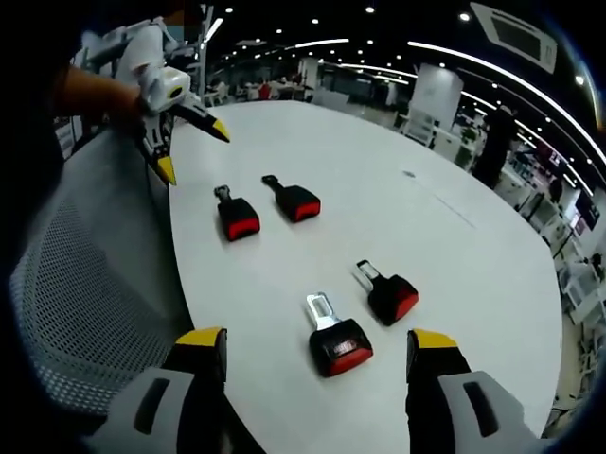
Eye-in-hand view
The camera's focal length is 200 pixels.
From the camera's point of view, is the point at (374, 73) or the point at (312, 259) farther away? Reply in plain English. The point at (374, 73) is more distant.
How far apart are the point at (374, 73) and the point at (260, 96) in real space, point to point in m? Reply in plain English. Best guess: 3.048 metres.
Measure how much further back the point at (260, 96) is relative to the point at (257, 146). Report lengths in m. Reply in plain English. 3.608 metres farther.
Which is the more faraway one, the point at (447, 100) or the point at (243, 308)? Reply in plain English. It's the point at (447, 100).
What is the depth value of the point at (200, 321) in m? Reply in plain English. It's 0.181 metres away.
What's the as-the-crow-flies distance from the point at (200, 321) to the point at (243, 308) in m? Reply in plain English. The distance is about 0.053 metres.
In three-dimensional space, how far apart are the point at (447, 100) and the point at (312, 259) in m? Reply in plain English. About 5.342 metres, straight-line.
